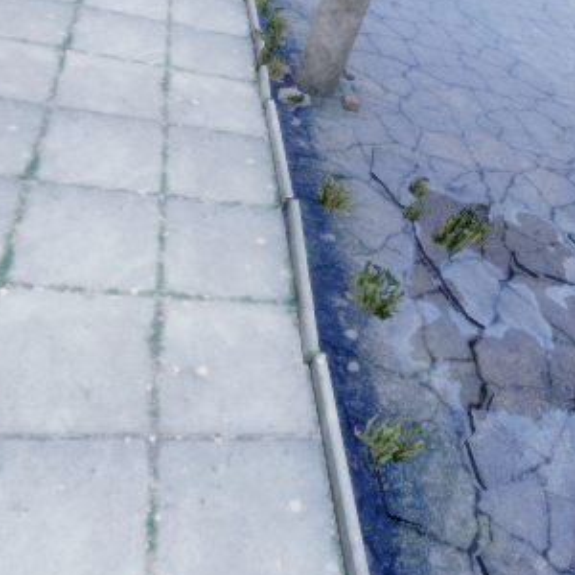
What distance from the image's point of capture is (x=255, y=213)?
5091 millimetres

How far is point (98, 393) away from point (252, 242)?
1676 mm

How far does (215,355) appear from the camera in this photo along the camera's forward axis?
413 centimetres

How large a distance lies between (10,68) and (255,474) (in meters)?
4.20

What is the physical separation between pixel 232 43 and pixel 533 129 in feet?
13.1

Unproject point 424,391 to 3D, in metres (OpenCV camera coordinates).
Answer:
(0.95, 0.68, 4.42)

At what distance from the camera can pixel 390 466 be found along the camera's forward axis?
3.91 metres

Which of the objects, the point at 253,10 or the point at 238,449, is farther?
the point at 253,10

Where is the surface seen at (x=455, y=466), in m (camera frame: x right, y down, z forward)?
(1.06, 1.08, 4.11)

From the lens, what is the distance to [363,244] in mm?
5221

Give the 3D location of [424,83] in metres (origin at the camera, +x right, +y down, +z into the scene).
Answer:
(1.79, -2.67, 7.57)

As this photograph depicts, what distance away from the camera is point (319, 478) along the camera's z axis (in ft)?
12.5

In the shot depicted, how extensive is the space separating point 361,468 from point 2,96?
4.14 metres

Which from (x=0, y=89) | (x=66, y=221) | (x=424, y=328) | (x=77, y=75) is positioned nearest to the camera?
(x=66, y=221)

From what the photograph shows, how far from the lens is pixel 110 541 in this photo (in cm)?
331

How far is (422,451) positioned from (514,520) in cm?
78

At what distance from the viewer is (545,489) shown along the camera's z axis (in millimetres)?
4200

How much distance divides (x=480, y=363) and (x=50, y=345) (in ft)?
9.84

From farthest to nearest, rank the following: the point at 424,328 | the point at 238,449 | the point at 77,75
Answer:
the point at 77,75 > the point at 424,328 > the point at 238,449

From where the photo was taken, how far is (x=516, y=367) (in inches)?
189

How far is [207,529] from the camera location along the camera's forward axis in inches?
137

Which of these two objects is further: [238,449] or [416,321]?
[416,321]

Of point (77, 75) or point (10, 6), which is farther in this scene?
point (10, 6)
